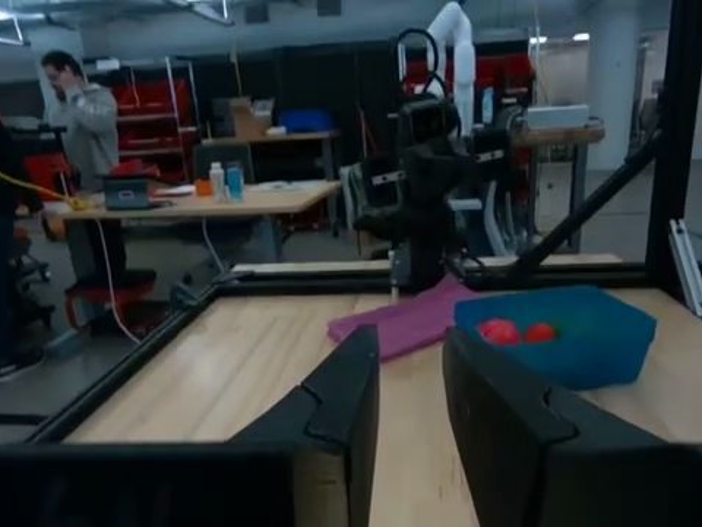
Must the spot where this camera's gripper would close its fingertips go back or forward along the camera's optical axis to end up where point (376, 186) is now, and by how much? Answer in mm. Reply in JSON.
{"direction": "forward", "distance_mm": 476}

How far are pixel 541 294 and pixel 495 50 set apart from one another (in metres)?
3.726

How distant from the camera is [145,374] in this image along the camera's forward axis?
0.588 m

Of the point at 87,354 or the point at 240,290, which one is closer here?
the point at 240,290

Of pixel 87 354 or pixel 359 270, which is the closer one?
pixel 359 270

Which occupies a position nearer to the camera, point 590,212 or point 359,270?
point 590,212

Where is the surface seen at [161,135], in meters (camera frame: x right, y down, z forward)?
(-1.868, -1.265, 4.745)

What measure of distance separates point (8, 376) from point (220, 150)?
1889 millimetres

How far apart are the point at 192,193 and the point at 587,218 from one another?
85.57 inches

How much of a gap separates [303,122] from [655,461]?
15.832ft

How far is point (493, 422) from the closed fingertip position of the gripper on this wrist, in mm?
36

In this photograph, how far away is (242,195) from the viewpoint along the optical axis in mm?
2381

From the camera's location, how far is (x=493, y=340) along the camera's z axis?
0.518 m

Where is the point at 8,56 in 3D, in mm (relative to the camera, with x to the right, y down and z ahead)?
(-2904, -1755, 4098)

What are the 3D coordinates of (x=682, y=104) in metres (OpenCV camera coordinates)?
(0.462, -0.221, 0.640)

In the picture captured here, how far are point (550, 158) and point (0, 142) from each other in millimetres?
3196

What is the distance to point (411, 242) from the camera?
77.4cm

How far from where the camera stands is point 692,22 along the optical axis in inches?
24.00

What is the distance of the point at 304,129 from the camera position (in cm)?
464.5

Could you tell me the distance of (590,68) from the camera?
13.927ft

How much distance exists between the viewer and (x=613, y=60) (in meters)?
4.225

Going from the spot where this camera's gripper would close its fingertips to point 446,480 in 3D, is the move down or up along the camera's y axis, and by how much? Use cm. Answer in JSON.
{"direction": "down", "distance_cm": 15.5}

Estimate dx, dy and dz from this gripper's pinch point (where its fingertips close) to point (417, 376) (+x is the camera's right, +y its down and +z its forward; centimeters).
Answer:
(6.1, 10.8, 42.3)

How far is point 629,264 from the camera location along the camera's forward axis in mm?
766

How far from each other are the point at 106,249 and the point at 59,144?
702 mm

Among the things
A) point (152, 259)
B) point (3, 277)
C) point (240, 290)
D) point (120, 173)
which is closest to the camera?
point (240, 290)

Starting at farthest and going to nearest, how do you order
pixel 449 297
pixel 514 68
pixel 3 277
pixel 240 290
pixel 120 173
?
pixel 514 68 → pixel 3 277 → pixel 120 173 → pixel 240 290 → pixel 449 297
